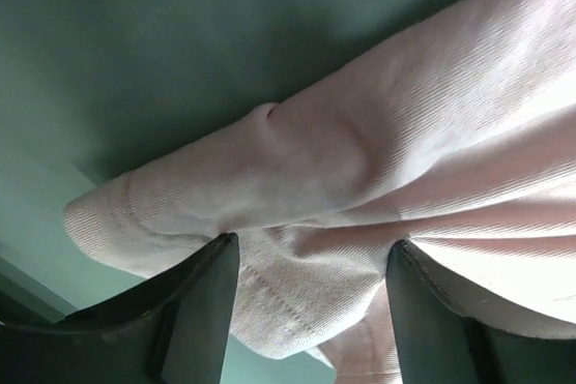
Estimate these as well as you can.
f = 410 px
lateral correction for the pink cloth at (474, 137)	0.045 meters right
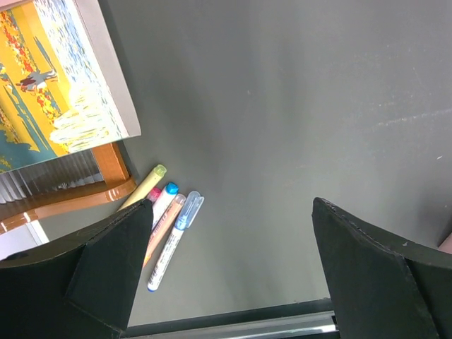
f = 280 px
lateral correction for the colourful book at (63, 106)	0.123 meters left
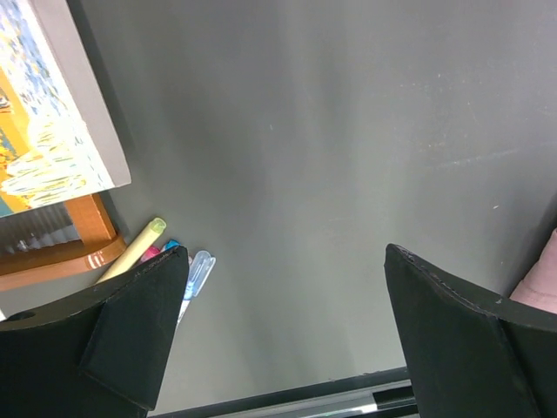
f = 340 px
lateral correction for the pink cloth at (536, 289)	0.201 meters right
